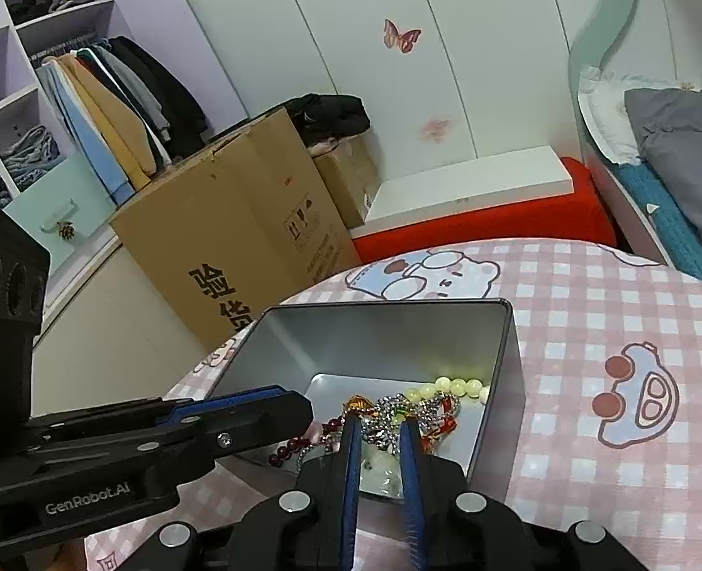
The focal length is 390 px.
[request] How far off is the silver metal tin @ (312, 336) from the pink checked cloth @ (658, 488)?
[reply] 20.2 cm
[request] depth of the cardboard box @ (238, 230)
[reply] 78.9 cm
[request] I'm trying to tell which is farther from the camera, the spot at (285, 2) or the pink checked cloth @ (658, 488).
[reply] The spot at (285, 2)
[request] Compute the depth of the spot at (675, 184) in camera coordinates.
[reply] 60.0 cm
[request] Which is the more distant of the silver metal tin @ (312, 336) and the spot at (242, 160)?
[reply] The spot at (242, 160)
